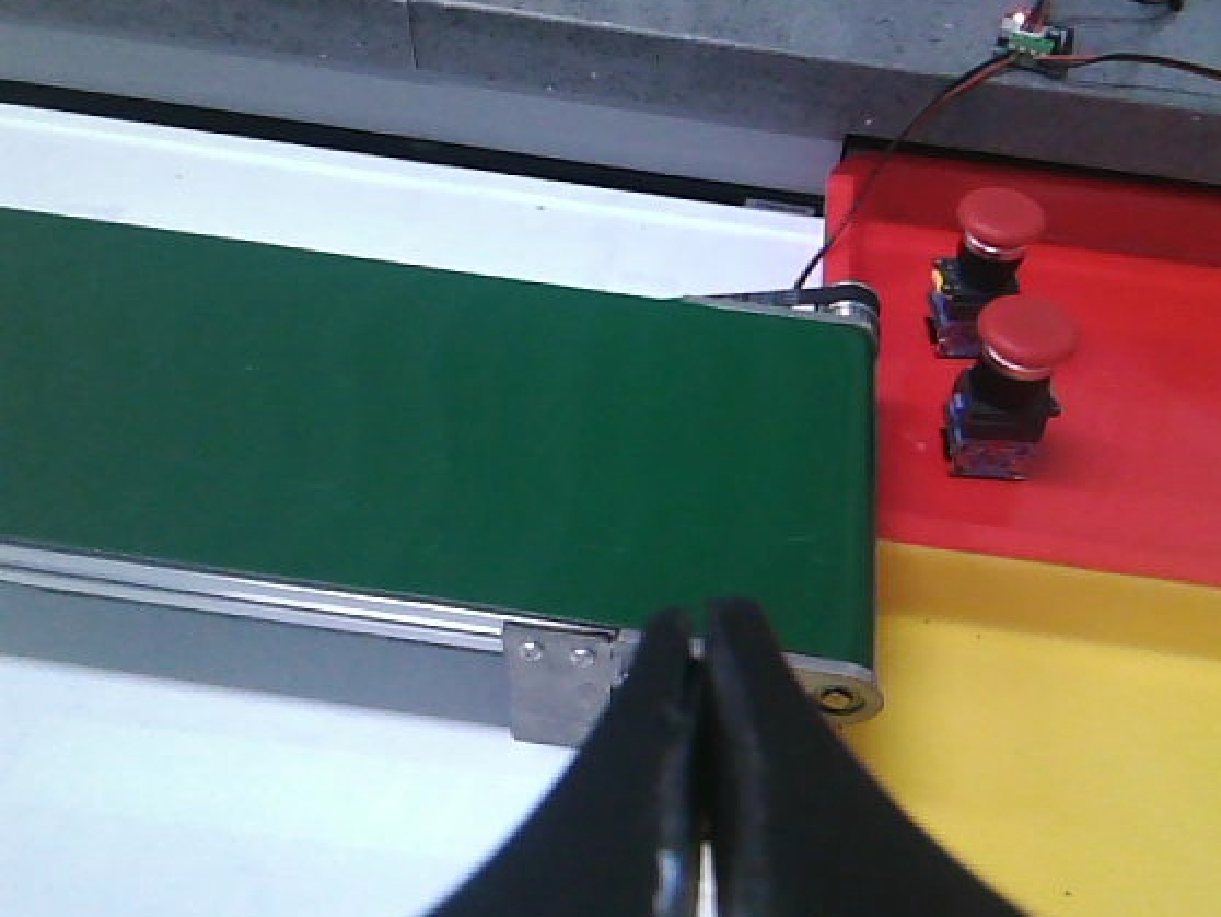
Does the round red button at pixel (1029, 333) measure wider than 80 millimetres? Write 1 for yes and 0 for no.
Answer: 0
Picture the camera frozen in place: which way must the round red button move to reach the horizontal centre of the image?
Answer: left
